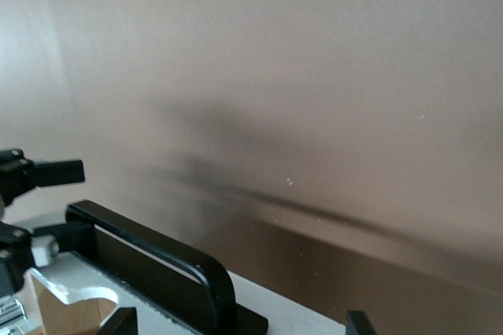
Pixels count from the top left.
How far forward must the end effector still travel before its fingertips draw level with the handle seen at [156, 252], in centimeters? 5.5 cm.
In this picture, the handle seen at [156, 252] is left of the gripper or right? Left.
